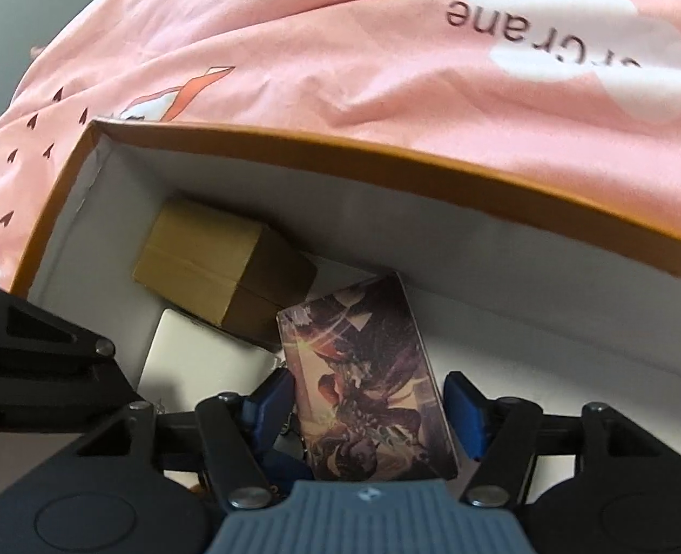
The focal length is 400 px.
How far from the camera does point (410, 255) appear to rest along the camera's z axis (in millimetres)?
146

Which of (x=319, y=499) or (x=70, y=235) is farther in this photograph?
(x=70, y=235)

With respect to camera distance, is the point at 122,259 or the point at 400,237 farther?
the point at 122,259

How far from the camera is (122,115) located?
0.834 ft

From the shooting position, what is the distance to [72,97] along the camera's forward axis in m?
0.279

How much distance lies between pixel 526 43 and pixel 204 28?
8.58 inches

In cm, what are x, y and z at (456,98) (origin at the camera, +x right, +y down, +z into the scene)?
(5.9, -9.4, 19.2)

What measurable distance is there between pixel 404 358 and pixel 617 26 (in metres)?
0.215

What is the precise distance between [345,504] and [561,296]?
0.330ft

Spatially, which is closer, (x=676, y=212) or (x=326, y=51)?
(x=676, y=212)

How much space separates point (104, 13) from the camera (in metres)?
0.290

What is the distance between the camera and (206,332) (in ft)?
0.589

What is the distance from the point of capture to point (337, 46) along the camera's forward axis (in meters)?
0.223

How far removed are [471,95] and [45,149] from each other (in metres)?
0.339

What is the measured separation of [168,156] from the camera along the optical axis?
0.449 ft

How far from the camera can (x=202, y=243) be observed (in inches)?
6.23

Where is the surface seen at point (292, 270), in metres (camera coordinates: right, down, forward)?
(-0.021, -0.003, 0.175)

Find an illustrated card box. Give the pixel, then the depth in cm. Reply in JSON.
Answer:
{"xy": [371, 385], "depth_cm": 15.2}
